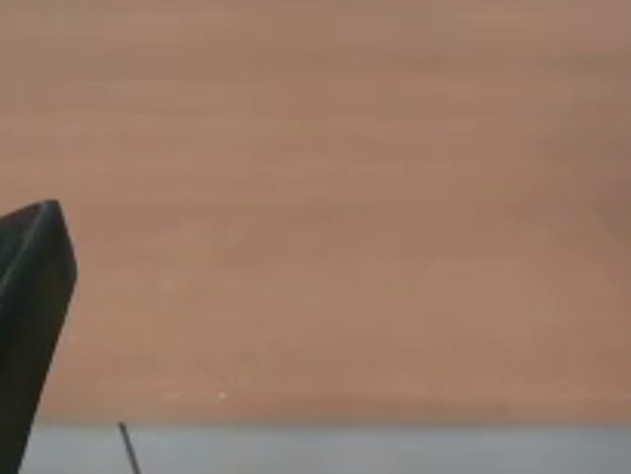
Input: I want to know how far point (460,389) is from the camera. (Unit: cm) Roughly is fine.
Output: 41 cm
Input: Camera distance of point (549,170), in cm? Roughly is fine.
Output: 51 cm
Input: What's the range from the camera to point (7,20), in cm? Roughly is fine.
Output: 65 cm
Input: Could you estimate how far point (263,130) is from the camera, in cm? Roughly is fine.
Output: 54 cm
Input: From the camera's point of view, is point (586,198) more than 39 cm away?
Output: yes
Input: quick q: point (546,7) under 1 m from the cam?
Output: yes
